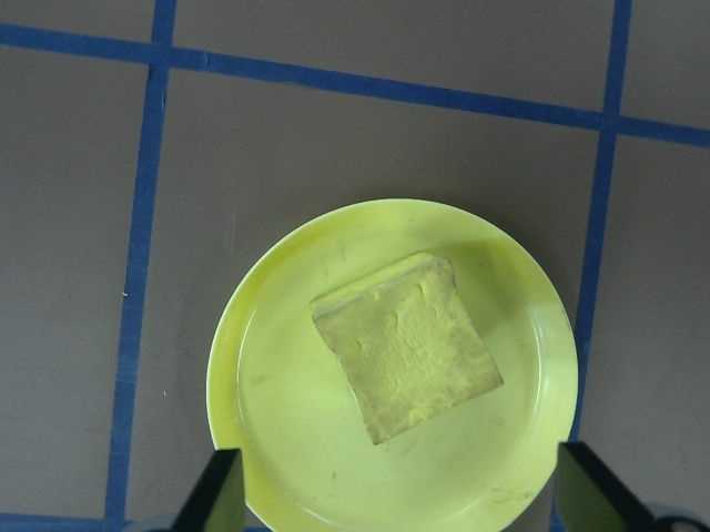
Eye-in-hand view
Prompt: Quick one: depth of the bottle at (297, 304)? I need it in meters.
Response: bottle not visible

Prompt: Can you see a round yellow plate?
Response: yep

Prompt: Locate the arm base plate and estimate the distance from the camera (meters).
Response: no arm base plate in this image

Prompt: How far does the surface at (429, 18) lie from the point of view of this shot? I need it in meters.
Response: 0.262 m

